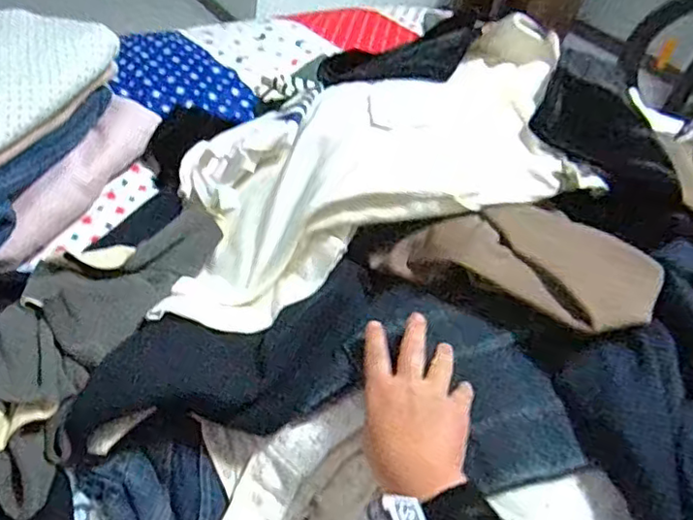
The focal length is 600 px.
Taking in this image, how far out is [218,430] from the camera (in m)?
0.57

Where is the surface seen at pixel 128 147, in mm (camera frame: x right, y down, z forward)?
(-342, -177, 885)

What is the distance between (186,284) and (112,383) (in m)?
0.21

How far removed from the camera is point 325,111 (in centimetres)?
78.0

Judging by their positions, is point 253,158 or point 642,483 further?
point 253,158

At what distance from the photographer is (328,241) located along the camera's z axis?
0.67 metres

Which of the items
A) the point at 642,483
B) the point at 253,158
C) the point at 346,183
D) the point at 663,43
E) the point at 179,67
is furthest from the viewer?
the point at 663,43

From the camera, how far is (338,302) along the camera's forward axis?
60.9 cm

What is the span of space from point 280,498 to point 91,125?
606 mm

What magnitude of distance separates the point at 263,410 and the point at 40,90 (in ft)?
1.70

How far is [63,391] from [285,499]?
22.6 cm

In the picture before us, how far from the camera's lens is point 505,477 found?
0.52 m

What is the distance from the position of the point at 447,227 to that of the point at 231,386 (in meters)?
0.27

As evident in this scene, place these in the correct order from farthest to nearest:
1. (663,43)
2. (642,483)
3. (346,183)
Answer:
1. (663,43)
2. (346,183)
3. (642,483)

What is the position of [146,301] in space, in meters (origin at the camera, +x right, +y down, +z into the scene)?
(-0.219, 0.045, 0.626)

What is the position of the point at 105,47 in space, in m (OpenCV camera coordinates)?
(-0.359, -0.318, 0.828)

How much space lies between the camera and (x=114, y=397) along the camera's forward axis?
527 mm

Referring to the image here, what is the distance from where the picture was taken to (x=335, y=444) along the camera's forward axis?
1.795 ft

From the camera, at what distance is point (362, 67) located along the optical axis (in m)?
0.87

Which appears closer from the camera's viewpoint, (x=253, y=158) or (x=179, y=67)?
(x=253, y=158)

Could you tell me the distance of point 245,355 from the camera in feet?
1.93

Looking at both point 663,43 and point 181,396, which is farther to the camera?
point 663,43

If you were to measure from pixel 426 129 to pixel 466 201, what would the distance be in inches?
3.62
